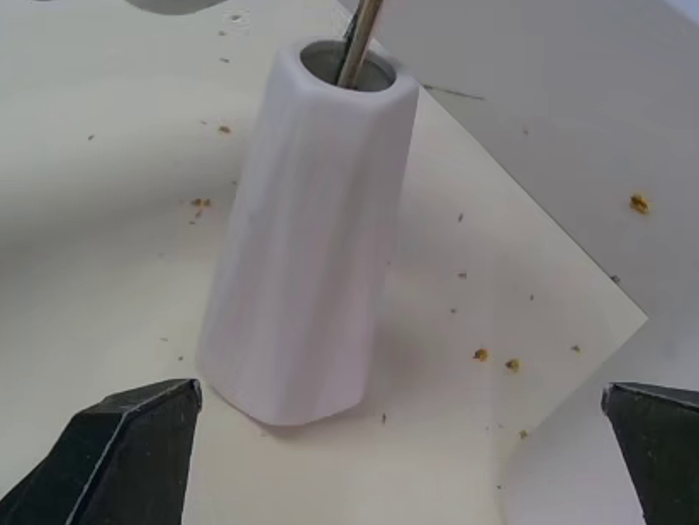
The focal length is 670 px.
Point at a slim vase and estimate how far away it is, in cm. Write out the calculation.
Location: (309, 250)
Edge pixels: (231, 215), (391, 254)
Size in the image = sqrt((391 - 231)^2 + (254 - 215)^2) = 165 px
Physical size ≈ 5.6 cm
Depth = focal length * physical size / size in the image = 670 * 5.6 / 165 = 22.7 cm
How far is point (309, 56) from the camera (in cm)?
20.0
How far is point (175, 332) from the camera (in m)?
0.297
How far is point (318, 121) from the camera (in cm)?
19.3
